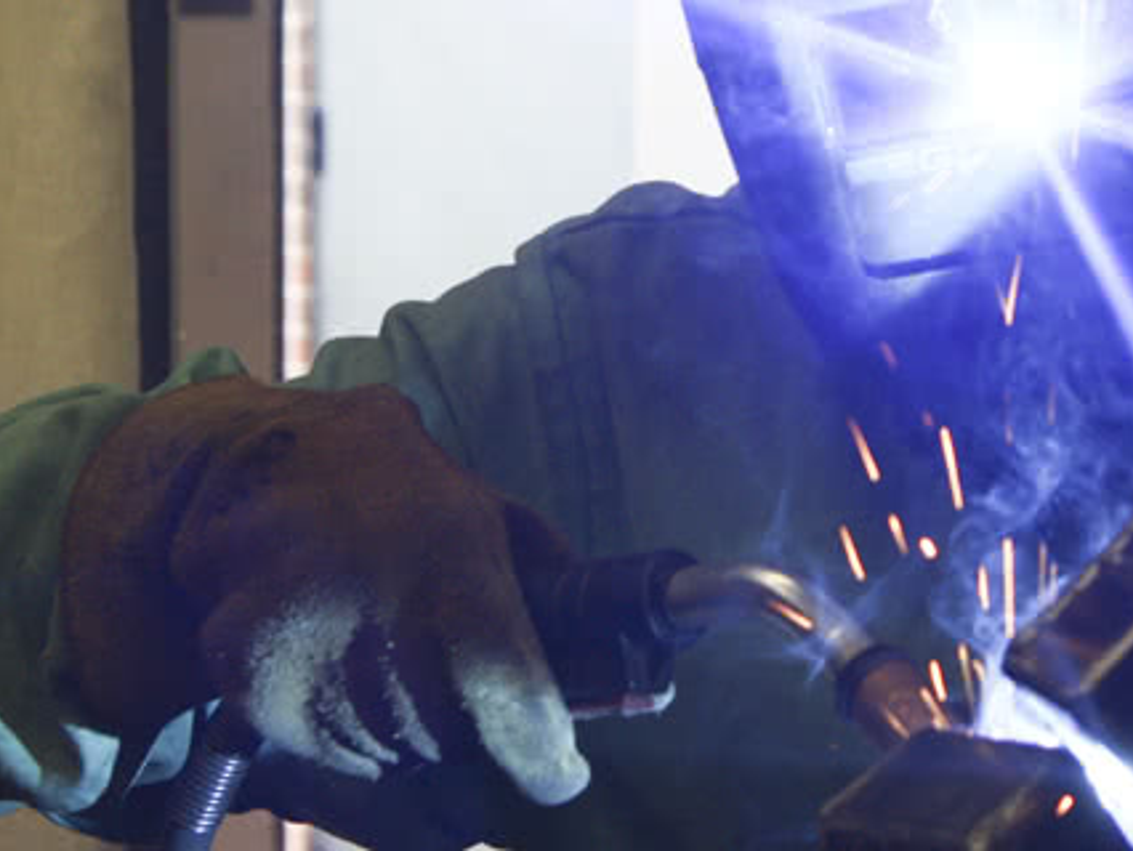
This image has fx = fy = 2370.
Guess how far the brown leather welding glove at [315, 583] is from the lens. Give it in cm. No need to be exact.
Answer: Around 81cm.
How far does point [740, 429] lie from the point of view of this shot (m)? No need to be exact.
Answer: 1.13m from the camera.
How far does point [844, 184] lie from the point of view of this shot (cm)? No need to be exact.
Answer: 92cm or so.
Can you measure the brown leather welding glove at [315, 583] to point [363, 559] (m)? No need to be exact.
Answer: 0.02m
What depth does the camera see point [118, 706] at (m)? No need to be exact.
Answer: It's 0.86m away.
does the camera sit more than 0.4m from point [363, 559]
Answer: yes
